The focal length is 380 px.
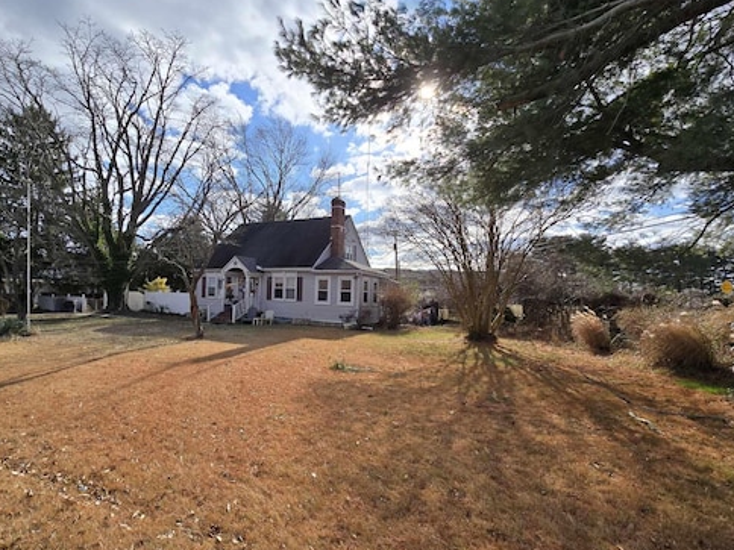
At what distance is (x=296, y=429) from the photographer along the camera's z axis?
194 inches

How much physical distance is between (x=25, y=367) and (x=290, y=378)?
581 centimetres

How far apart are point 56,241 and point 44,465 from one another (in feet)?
77.9

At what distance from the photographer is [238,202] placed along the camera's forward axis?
28488 mm

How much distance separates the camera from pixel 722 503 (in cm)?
371

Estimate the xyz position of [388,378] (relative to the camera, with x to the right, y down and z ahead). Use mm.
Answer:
(409, 2222, 8208)

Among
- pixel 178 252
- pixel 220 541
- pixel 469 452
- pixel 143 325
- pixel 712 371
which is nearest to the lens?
pixel 220 541

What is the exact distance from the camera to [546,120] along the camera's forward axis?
5128mm

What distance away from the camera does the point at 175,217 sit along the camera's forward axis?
957 inches

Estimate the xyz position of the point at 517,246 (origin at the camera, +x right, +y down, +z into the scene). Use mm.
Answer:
(4614, -862, 12811)

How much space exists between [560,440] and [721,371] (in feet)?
22.1

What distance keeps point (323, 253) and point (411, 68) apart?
1569cm

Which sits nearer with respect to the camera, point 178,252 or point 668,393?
point 668,393

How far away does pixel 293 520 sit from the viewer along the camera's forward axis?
294cm

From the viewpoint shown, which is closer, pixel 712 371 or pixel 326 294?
pixel 712 371

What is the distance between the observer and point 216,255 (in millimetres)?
23256

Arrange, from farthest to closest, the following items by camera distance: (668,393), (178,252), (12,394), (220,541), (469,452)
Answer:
1. (178,252)
2. (668,393)
3. (12,394)
4. (469,452)
5. (220,541)

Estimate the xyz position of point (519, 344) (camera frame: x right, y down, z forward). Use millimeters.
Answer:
(5162, 2472, 13985)

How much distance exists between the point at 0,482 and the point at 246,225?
23.5 meters

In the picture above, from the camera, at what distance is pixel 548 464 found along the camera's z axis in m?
4.36

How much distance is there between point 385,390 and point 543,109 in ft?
16.4

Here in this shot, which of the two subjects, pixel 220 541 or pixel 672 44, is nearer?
pixel 220 541

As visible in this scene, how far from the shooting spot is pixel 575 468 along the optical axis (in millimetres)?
4275
